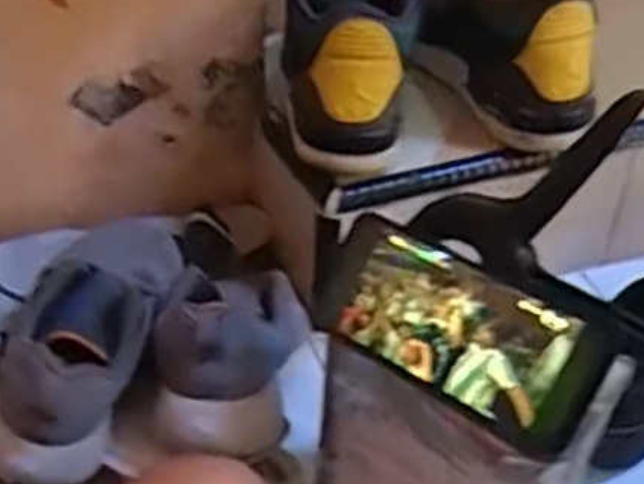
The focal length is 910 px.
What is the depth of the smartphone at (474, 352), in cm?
53.7
